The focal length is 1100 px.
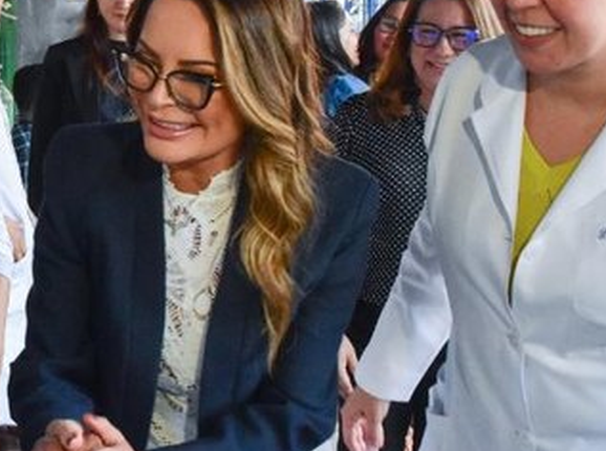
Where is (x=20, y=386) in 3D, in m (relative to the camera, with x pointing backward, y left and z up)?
(-1.68, 0.44, -0.25)

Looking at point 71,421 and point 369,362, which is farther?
point 369,362

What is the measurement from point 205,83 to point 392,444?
5.03ft

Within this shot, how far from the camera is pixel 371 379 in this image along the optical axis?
6.83ft

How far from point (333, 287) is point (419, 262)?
0.34m

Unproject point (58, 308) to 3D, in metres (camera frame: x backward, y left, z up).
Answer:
(-1.72, 0.39, -0.13)

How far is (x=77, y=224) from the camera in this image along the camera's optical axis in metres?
1.70

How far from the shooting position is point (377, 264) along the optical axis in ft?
9.53

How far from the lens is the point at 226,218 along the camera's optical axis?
1724mm

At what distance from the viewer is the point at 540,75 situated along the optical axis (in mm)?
1688

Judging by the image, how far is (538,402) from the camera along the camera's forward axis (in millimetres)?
1613

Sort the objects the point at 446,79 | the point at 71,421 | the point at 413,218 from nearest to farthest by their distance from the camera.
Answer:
1. the point at 71,421
2. the point at 446,79
3. the point at 413,218

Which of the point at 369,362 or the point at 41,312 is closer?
the point at 41,312

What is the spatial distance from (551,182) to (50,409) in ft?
2.66

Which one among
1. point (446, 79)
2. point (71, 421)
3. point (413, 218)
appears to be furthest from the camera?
point (413, 218)

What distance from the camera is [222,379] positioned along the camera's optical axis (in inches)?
66.2

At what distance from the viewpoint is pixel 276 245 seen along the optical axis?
1648mm

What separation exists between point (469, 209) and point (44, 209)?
66cm

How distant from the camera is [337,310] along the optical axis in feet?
5.71

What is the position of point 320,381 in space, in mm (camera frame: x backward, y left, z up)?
(-1722, -25, -241)

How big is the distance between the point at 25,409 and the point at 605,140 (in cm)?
92

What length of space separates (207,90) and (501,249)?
0.49 m
